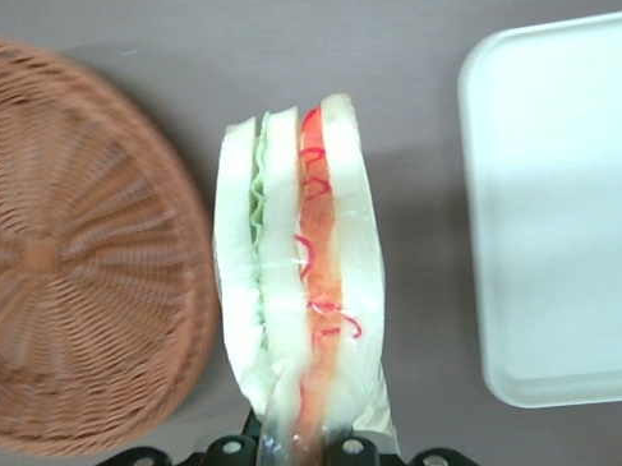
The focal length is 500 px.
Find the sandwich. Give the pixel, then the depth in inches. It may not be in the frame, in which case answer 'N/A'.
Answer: (300,281), 5.4 in
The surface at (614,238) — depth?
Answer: 12.8 in
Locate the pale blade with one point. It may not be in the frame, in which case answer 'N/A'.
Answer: N/A
